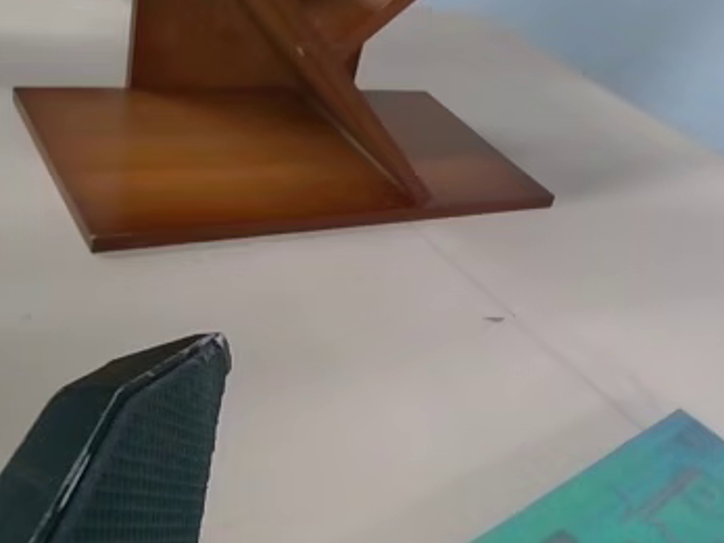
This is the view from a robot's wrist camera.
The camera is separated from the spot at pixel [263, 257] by 16.1 inches.
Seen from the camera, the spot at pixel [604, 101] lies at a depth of 31.7 inches.
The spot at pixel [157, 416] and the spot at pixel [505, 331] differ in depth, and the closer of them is the spot at pixel [157, 416].
